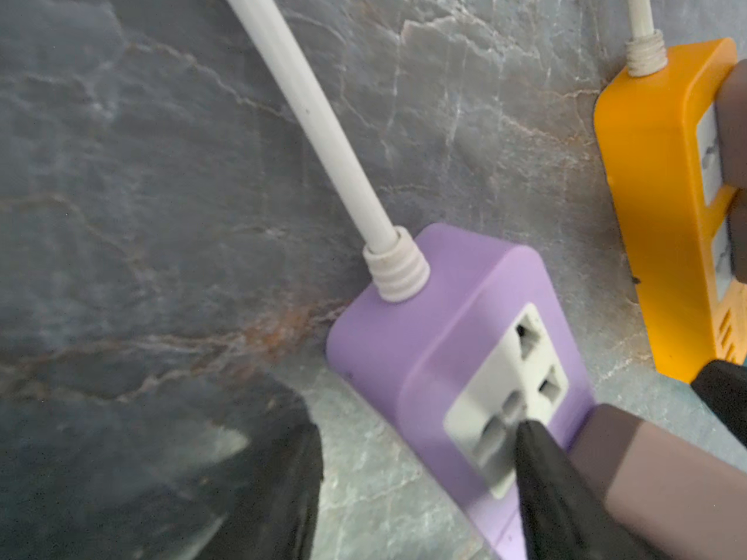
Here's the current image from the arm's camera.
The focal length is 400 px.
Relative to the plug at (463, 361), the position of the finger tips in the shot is lower.
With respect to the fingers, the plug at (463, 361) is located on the right.
